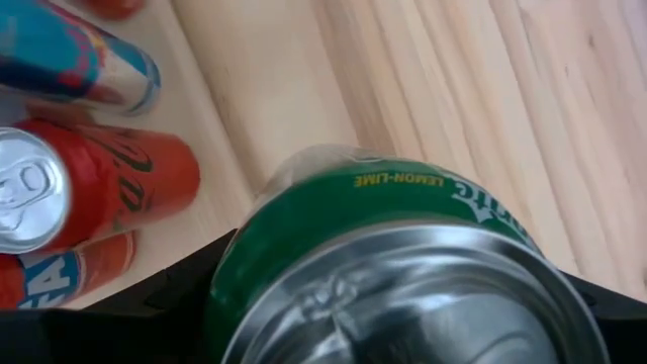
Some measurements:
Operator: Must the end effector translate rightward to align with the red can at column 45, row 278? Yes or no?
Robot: No.
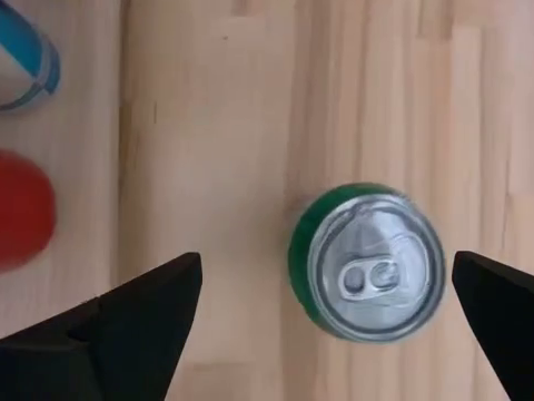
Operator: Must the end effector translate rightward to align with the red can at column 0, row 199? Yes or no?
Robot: No.
